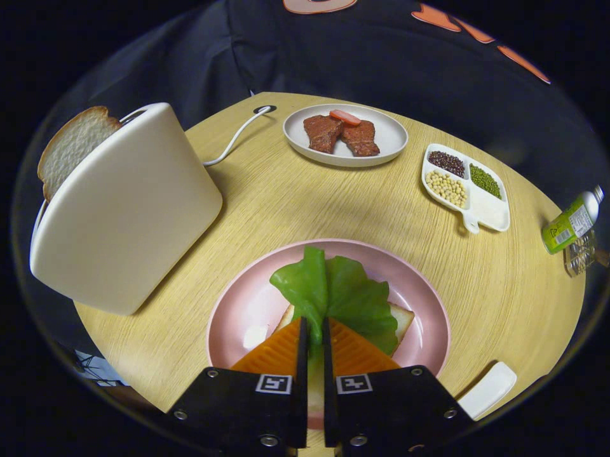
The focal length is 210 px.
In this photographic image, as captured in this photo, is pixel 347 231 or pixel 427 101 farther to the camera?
pixel 427 101

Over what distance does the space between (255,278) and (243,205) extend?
4.88 inches

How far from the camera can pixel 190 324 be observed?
0.581 ft

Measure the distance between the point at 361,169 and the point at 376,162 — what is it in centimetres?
2.6

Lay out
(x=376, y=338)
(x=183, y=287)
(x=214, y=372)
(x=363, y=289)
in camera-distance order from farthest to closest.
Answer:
(x=183, y=287), (x=363, y=289), (x=376, y=338), (x=214, y=372)

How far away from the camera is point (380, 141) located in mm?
308

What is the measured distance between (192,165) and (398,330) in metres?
0.242

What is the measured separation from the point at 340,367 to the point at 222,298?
11.9cm

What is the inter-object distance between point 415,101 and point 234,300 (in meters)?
0.635

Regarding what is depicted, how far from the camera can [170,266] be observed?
0.619 ft

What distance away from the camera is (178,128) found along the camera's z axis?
130 mm

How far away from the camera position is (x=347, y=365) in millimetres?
78

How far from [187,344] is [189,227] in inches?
5.68

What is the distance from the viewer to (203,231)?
0.214 metres

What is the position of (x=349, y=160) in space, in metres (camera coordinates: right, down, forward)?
(0.057, -0.102, 0.256)

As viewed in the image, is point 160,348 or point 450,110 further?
point 450,110

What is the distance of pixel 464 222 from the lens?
196mm

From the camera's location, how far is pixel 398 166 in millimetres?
278

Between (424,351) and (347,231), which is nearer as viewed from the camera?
(424,351)

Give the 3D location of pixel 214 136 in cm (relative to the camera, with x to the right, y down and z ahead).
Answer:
(-19.8, -22.9, 38.0)

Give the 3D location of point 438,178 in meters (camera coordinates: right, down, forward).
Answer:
(0.188, -0.084, 0.244)

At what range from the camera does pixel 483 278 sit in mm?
172

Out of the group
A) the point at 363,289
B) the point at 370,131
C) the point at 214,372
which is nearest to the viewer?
the point at 214,372
